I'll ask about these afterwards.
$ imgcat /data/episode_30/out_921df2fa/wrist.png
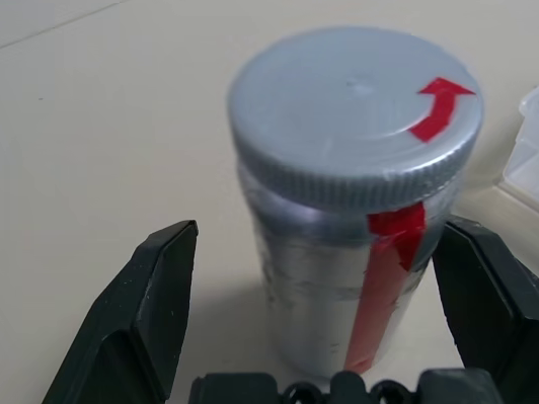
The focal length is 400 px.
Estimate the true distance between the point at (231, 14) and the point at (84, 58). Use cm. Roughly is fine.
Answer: 13 cm
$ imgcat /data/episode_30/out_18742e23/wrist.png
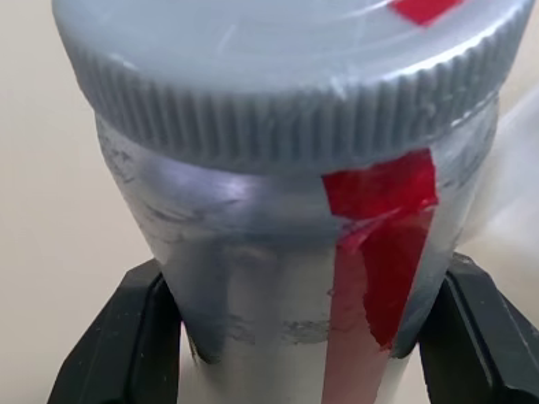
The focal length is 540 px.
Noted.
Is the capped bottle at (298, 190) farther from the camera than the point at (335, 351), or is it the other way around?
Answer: the point at (335, 351)
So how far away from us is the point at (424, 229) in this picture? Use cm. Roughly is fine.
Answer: 7 cm
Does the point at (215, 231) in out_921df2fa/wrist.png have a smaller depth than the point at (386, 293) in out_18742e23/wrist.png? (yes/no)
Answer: no
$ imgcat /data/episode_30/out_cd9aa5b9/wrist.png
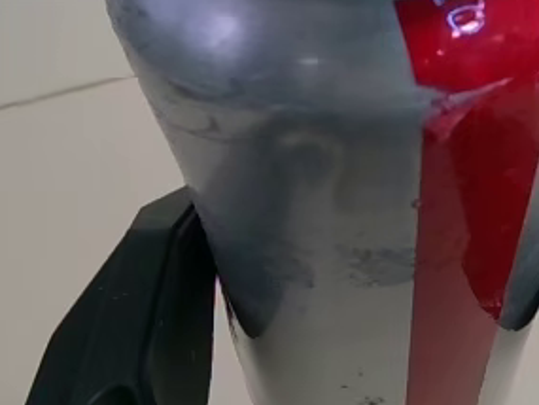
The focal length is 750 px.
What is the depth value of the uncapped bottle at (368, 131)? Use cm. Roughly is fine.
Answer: 6 cm
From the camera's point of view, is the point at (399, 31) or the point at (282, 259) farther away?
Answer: the point at (282, 259)
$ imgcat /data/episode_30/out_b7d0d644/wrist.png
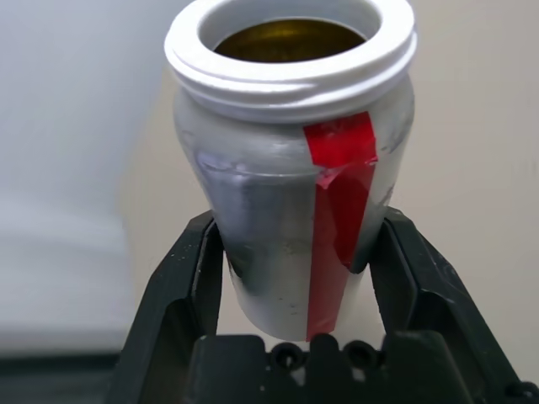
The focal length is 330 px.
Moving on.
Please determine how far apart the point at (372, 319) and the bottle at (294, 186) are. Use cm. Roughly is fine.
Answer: 21 cm
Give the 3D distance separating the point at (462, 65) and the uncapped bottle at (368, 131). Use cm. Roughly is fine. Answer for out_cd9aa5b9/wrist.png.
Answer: 1 cm
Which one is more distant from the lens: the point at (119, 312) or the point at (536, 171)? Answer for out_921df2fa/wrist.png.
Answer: the point at (536, 171)
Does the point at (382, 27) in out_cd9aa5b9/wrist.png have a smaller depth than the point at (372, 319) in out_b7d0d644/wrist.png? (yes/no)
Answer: yes
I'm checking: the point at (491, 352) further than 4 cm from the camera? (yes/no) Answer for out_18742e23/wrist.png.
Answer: yes
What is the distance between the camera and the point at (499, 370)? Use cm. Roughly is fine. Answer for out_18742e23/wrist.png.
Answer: 8 cm
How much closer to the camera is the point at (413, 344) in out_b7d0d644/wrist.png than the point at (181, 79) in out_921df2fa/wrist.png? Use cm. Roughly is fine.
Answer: 24 cm
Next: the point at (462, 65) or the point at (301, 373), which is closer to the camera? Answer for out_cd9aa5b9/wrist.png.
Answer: the point at (462, 65)
